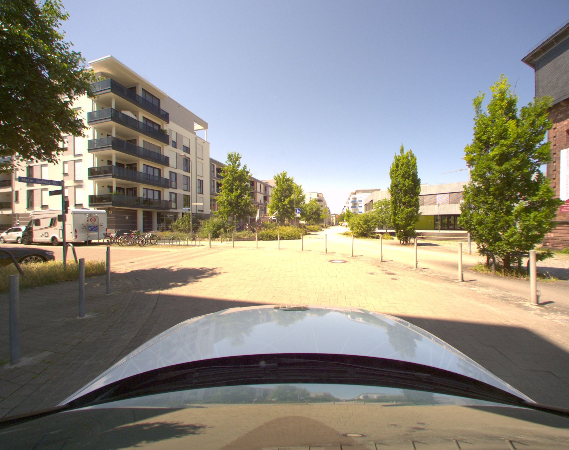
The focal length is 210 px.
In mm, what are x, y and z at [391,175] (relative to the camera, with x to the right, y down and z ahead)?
(7259, -3330, 14966)

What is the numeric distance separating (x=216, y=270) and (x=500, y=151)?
9014 mm

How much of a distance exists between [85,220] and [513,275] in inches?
935

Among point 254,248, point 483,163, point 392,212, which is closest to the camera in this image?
point 483,163

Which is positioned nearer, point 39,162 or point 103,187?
point 39,162

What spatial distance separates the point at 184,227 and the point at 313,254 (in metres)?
16.3

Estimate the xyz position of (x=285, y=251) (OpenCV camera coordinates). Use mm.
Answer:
(-163, 1497, 11510)

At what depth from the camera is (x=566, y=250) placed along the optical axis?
16789 mm

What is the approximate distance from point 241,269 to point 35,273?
559 centimetres

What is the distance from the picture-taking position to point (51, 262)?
23.8ft

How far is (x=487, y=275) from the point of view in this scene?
19.4 ft

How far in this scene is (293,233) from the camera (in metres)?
21.2

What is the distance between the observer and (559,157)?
58.1ft

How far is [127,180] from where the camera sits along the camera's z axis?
894 inches

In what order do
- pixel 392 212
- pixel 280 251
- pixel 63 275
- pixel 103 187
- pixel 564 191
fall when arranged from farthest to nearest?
pixel 103 187 > pixel 564 191 > pixel 392 212 > pixel 280 251 > pixel 63 275

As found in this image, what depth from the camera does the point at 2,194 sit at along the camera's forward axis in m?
28.8

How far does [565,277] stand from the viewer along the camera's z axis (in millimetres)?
5724

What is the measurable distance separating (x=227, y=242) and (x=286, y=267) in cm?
1020

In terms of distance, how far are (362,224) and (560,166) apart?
16.3 meters

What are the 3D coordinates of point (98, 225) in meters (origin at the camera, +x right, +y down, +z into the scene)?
(-15.16, 0.12, 17.02)

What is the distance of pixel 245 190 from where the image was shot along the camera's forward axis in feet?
71.3

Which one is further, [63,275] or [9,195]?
[9,195]
